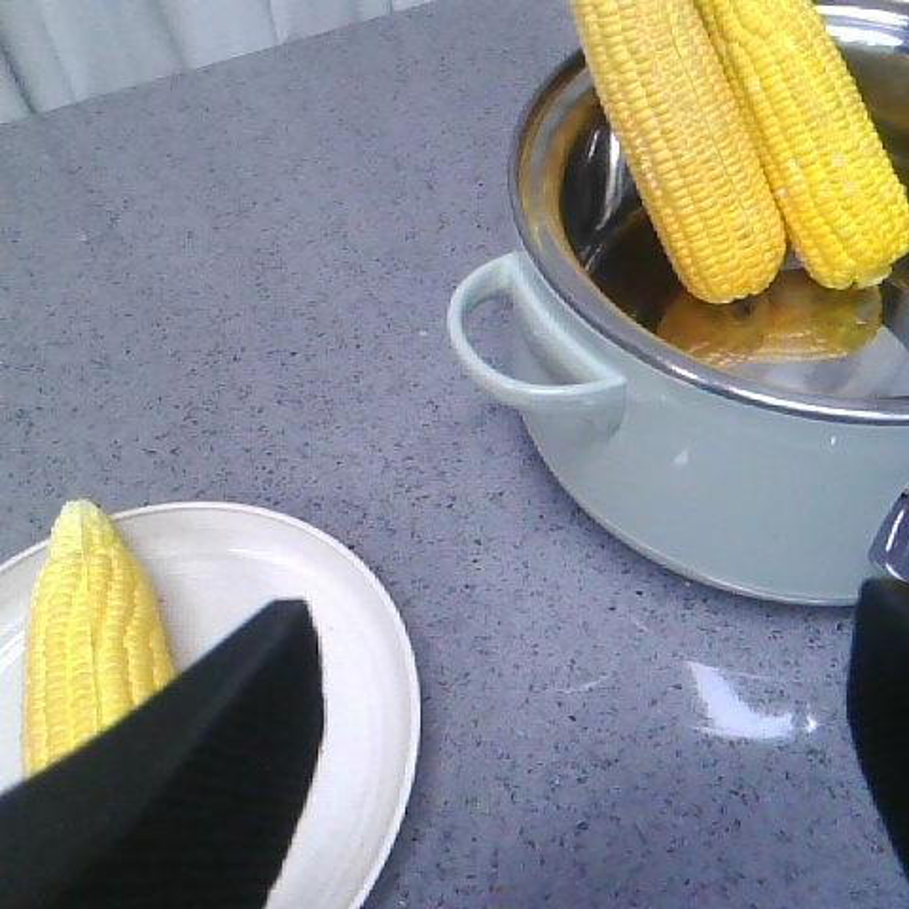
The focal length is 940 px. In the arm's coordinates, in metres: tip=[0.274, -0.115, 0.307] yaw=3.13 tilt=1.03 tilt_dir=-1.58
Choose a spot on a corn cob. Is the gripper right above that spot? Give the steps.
Corn cob: at (99, 658)
Where the gripper would land: below the picture
Gap right in the picture: about -0.161 m
Gap up in the picture: about 0.079 m
Picture right, in the arm's axes = (cos(yaw), sin(yaw)) = (cos(3.13), sin(3.13)) = (-1.000, 0.012)
Picture up, in the arm's axes = (-sin(yaw), cos(yaw)) = (-0.012, -1.000)
Move = gap right * picture right + gap up * picture up = -0.161 * (-1.000, 0.012) + 0.079 * (-0.012, -1.000) = (0.160, -0.081) m
New position = tip + move = (0.274, -0.115) + (0.160, -0.081) = (0.434, -0.196) m
Length of the move = sqrt(0.160^2 + (-0.081)^2) = 0.179 m
Lined up (within 0.02 m)? 0.179 >= 0.02, so no
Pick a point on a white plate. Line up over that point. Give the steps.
White plate: at (220, 559)
Where the gripper would land: below the picture
Gap right in the picture: about -0.145 m
Gap up in the picture: about 0.136 m
Picture right, in the arm's axes = (cos(yaw), sin(yaw)) = (cos(3.13), sin(3.13)) = (-1.000, 0.012)
Picture up, in the arm's axes = (-sin(yaw), cos(yaw)) = (-0.012, -1.000)
Move = gap right * picture right + gap up * picture up = -0.145 * (-1.000, 0.012) + 0.136 * (-0.012, -1.000) = (0.143, -0.138) m
New position = tip + move = (0.274, -0.115) + (0.143, -0.138) = (0.417, -0.253) m
Length of the move = sqrt(0.143^2 + (-0.138)^2) = 0.199 m
Lined up to begin with (within 0.02 m)? 0.199 >= 0.02, so no
